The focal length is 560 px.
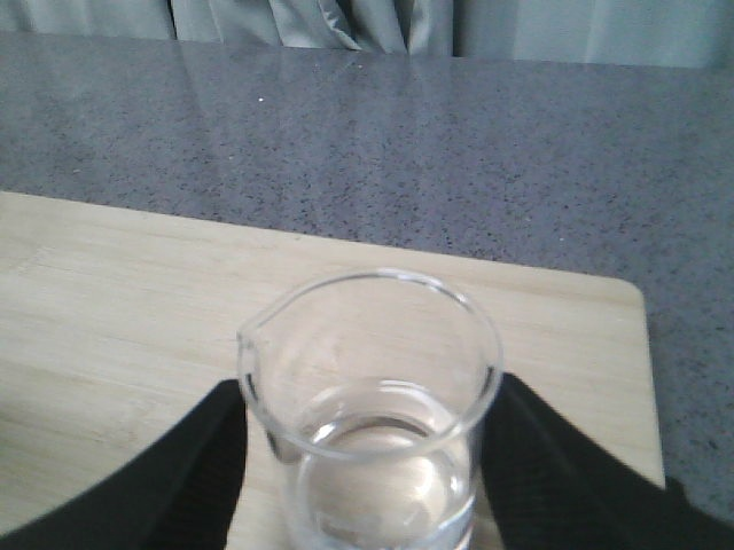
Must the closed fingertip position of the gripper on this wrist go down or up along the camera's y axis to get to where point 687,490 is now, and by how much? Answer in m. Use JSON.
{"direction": "down", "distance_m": 0.034}

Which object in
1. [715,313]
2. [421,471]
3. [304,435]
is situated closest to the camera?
[421,471]

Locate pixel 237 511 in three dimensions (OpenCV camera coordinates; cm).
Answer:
(-3.3, 6.3, 14.2)

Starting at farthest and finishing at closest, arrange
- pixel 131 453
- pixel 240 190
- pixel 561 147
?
pixel 561 147 > pixel 240 190 > pixel 131 453

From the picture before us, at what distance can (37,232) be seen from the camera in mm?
256

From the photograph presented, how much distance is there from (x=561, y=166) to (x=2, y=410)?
0.289 metres

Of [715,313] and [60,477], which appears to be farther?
[715,313]

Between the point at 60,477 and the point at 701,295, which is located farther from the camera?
the point at 701,295

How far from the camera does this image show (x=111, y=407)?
0.172 meters

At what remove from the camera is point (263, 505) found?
14.3cm

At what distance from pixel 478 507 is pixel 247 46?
1.694 feet

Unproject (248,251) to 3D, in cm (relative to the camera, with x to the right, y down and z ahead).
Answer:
(-5.2, -0.5, 23.7)

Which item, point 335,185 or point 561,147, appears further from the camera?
point 561,147

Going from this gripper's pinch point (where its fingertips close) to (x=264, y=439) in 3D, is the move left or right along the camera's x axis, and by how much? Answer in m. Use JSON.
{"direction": "left", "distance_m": 0.031}

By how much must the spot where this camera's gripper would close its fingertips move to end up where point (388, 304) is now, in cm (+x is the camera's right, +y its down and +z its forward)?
(0.3, -2.2, 0.8)

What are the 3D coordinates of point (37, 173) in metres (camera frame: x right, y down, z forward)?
(-0.204, -0.054, 0.346)

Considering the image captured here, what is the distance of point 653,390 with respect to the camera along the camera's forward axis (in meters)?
0.170

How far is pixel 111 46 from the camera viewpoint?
57.1cm

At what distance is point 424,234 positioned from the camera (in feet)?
0.906

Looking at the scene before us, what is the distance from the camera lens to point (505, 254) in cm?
25.9

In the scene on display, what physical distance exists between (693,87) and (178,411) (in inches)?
16.79

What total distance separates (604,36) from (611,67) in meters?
0.026

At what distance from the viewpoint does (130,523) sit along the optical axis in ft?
0.218

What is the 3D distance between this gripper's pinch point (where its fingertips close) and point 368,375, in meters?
0.020

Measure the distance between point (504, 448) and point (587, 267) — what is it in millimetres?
165

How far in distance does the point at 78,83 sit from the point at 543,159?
0.391 meters

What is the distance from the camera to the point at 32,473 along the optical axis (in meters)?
0.154
